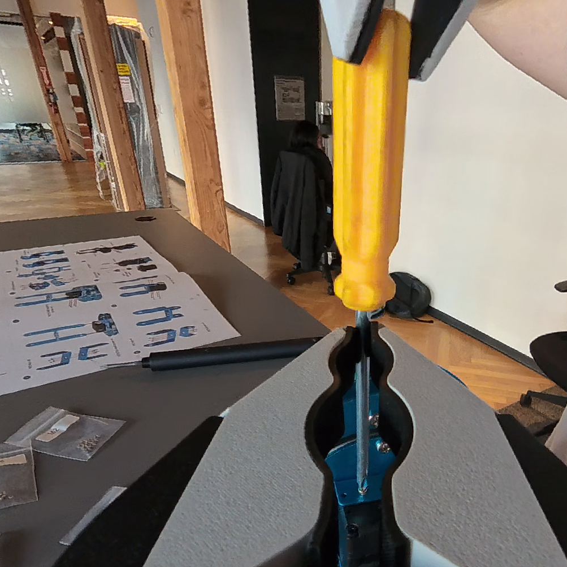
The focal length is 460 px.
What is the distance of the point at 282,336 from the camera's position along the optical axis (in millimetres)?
463

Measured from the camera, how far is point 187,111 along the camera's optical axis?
9.208 ft

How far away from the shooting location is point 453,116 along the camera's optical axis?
2.842 metres

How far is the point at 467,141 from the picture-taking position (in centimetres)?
276.4

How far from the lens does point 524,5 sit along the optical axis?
1.049 ft

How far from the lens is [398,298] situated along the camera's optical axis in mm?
3314

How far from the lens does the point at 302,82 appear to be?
5527mm

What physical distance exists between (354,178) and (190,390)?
303mm

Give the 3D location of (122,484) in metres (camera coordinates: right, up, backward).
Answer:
(-0.097, -0.126, -0.285)

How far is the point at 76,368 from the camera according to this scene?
42.4 cm

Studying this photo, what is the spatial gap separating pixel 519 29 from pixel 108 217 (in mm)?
780

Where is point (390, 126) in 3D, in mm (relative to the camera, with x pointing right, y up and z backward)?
(26, 34, -110)

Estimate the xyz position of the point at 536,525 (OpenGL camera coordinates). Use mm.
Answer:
(40, -38, -60)

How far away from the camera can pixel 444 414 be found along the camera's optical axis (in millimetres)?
88
